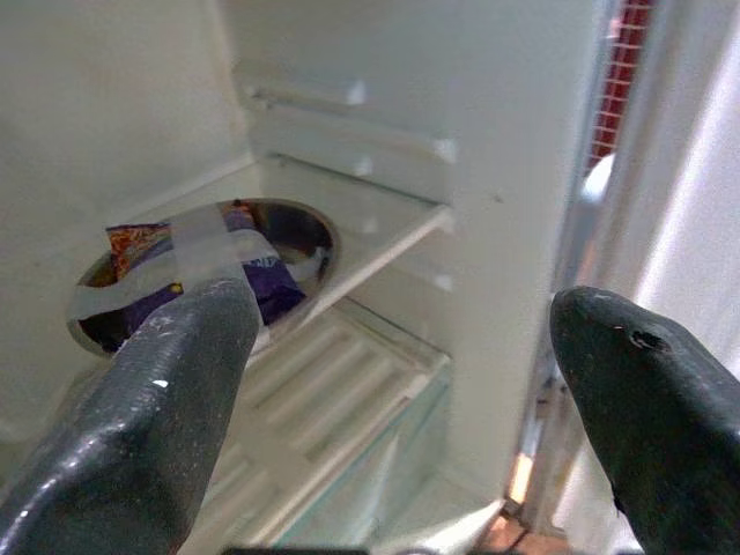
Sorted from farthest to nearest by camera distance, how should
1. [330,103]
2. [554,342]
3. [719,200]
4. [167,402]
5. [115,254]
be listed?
[330,103] → [115,254] → [719,200] → [554,342] → [167,402]

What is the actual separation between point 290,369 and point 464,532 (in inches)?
12.43

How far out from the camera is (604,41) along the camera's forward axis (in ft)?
0.765

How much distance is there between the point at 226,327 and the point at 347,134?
0.328 metres

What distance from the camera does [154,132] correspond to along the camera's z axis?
412mm

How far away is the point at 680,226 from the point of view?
25.5 cm

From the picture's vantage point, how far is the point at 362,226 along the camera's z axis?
38.7cm

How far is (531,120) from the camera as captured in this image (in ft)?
0.922

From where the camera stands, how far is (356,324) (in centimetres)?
49.0

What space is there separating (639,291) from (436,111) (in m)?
0.178

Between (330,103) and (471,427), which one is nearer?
(330,103)

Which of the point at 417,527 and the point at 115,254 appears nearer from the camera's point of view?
the point at 115,254

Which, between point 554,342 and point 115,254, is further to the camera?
point 115,254

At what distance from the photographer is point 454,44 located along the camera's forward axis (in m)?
0.283

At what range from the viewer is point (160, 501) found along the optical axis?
0.207 feet

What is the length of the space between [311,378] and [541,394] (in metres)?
0.212

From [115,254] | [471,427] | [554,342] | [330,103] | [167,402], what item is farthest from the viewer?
[471,427]

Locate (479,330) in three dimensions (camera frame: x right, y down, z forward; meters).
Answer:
(0.097, 0.047, 0.424)

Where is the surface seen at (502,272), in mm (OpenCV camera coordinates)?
(102, -4, 367)

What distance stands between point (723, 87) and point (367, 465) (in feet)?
1.239

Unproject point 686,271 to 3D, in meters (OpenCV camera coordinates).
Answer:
(0.179, -0.004, 0.263)

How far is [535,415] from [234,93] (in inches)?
16.70

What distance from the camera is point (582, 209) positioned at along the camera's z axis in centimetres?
29.5
